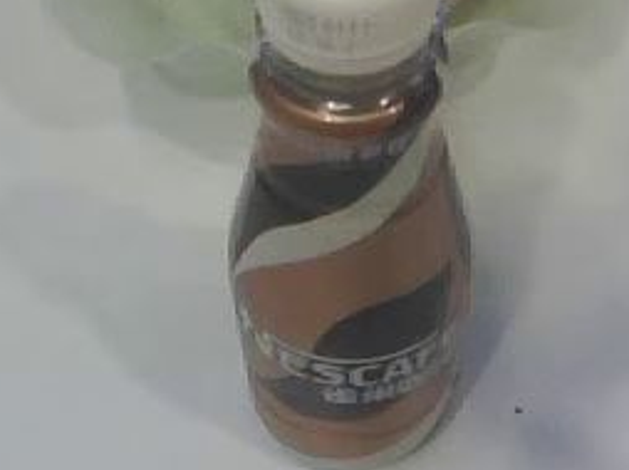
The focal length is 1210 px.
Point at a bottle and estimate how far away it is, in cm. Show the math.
Position in the image: (347, 233)
Endpoints: (246, 175), (454, 175)
Span in pixels = 454 - 246 = 208 px
True span ≈ 4.3 cm
Distance = focal length × true span / span in pixels = 1210 × 4.3 / 208 = 25.0 cm
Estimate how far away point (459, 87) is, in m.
0.405
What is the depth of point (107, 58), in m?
0.347
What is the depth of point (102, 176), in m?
0.386
